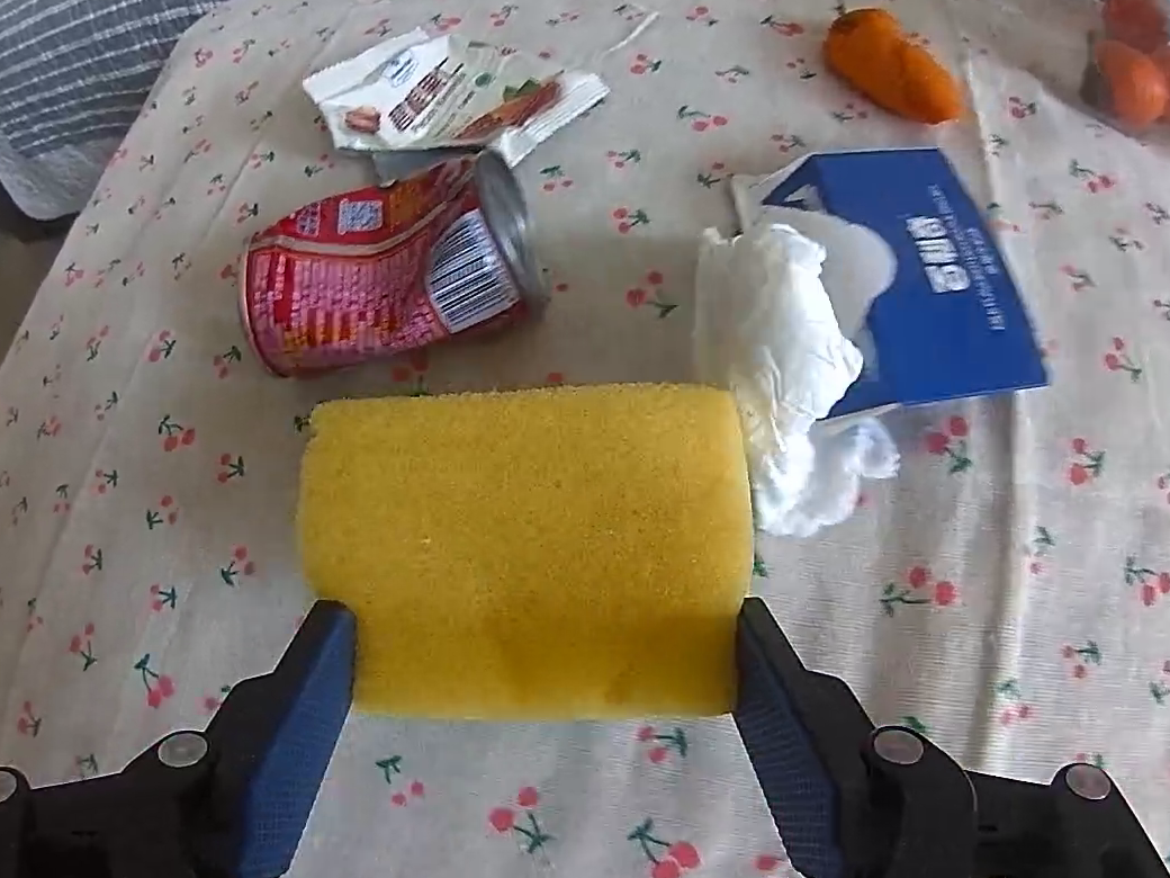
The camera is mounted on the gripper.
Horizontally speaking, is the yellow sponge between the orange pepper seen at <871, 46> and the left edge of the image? yes
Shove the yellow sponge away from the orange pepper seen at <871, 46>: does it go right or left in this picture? left
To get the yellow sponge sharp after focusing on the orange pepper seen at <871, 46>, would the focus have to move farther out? no
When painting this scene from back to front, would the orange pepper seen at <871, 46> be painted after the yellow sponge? no
